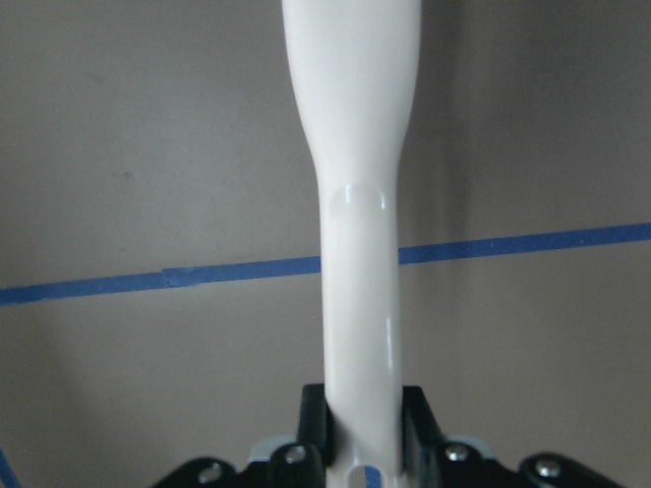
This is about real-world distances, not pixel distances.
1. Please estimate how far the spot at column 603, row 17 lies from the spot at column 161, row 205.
The real-world distance between the spot at column 603, row 17 and the spot at column 161, row 205 is approximately 219 mm.
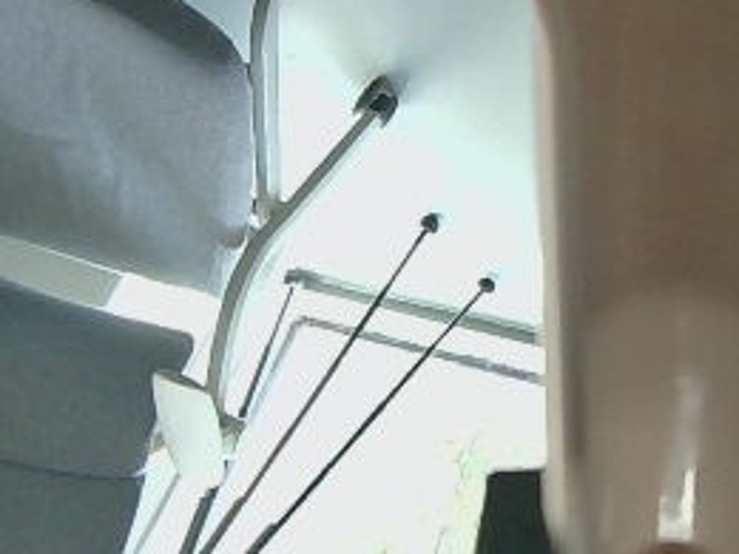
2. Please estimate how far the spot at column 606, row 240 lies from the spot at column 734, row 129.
The real-world distance between the spot at column 606, row 240 and the spot at column 734, row 129 is approximately 17 mm.
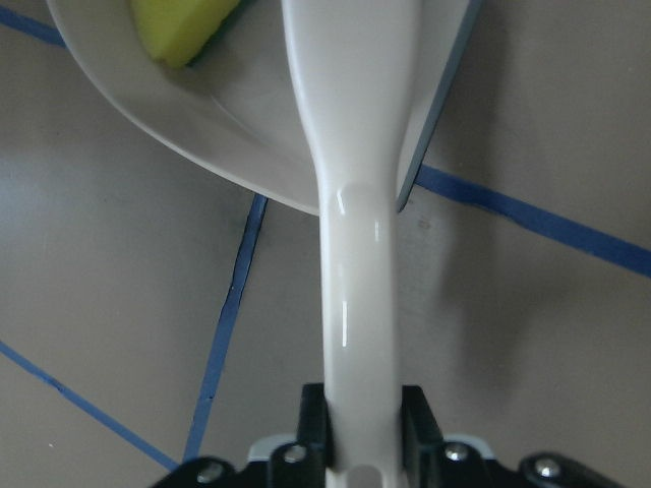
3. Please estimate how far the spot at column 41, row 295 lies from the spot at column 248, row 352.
The real-world distance between the spot at column 41, row 295 and the spot at column 248, row 352 is approximately 171 mm.
